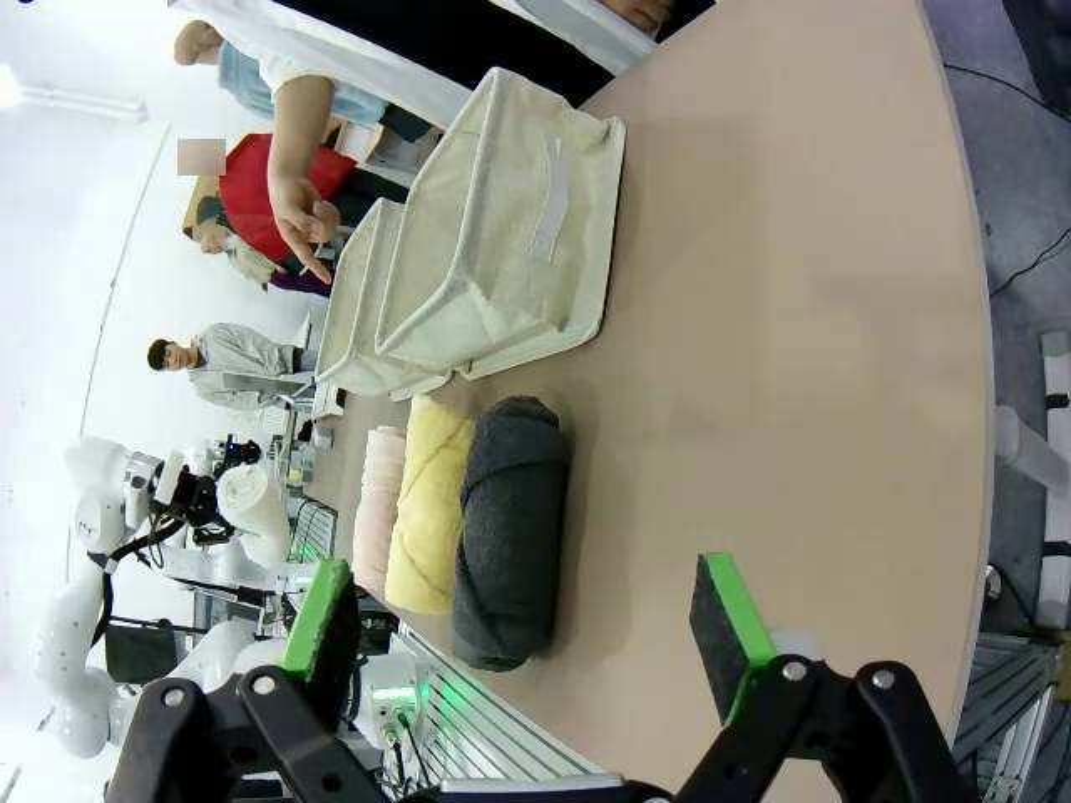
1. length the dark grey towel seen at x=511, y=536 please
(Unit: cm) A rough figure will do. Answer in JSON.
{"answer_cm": 22}
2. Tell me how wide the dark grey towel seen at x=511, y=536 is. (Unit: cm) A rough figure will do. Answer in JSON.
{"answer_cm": 8}
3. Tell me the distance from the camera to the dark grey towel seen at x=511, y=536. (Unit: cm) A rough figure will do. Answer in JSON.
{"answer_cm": 45}
